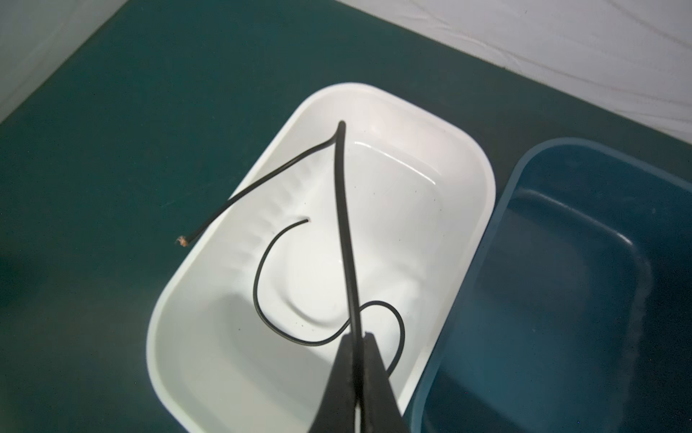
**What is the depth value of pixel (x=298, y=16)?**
Pixel (x=298, y=16) sits 319 millimeters from the camera.

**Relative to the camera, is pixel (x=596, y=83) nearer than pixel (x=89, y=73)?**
yep

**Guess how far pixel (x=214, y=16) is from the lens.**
From where the picture was taken, pixel (x=214, y=16) is about 324 millimeters away.

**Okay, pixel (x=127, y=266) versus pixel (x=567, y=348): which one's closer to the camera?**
Of pixel (x=127, y=266) and pixel (x=567, y=348), the lower depth value goes to pixel (x=567, y=348).

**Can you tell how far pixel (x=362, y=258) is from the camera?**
The camera sees pixel (x=362, y=258) at a depth of 221 millimeters.

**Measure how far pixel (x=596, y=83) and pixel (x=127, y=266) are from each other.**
The 3D distance between pixel (x=596, y=83) and pixel (x=127, y=266) comes to 511 millimeters.

